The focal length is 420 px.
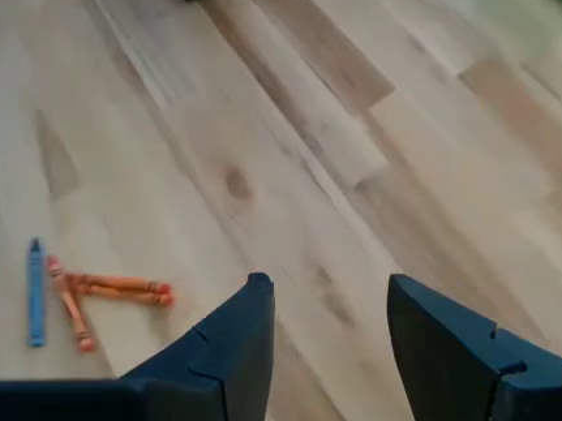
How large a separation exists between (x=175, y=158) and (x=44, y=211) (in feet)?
0.42

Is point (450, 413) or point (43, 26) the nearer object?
point (450, 413)

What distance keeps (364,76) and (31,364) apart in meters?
0.36

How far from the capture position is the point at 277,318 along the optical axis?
12.09 inches

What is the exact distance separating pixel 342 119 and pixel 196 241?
0.16 m

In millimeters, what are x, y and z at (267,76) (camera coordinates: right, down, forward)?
(-11, -120, 381)

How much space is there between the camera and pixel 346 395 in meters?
0.28

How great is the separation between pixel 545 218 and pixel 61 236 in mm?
386

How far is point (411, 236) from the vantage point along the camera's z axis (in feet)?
1.00

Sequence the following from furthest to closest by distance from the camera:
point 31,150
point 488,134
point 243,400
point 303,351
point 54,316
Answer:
point 31,150 > point 54,316 > point 488,134 > point 303,351 > point 243,400

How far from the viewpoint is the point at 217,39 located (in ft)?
1.34

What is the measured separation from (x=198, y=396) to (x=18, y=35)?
1.796 feet

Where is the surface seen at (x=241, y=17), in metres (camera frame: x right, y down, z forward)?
(-0.037, -0.186, 0.411)

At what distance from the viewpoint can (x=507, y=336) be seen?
70 mm

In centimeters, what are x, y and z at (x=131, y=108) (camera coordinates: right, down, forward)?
(-14.0, -9.5, 40.3)

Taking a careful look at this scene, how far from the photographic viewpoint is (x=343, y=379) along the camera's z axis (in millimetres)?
283

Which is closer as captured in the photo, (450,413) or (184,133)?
(450,413)

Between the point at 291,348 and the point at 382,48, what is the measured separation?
260 mm

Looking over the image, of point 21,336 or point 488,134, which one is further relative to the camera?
point 21,336

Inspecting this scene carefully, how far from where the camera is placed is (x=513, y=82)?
1.075 ft

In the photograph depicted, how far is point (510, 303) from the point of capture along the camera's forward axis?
0.28 m

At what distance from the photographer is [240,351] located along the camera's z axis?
0.07 metres

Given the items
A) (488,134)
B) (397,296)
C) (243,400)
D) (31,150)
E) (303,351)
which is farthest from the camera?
(31,150)
